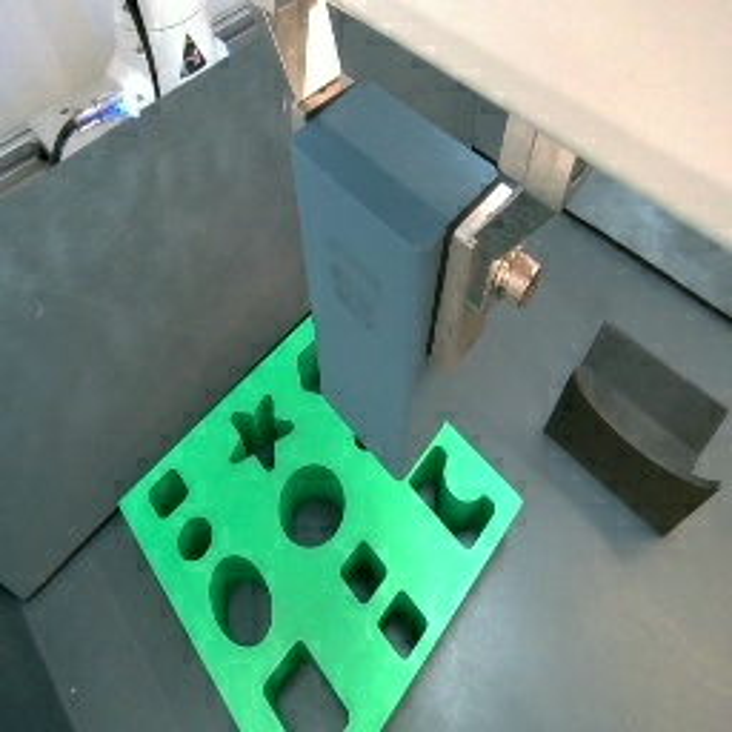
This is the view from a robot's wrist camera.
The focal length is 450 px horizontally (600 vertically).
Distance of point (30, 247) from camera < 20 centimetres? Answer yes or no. No
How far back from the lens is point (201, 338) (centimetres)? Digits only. 43.7
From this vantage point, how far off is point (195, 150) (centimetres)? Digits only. 41.8
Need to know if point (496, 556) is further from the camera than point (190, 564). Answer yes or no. Yes
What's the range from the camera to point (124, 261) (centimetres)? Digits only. 39.1
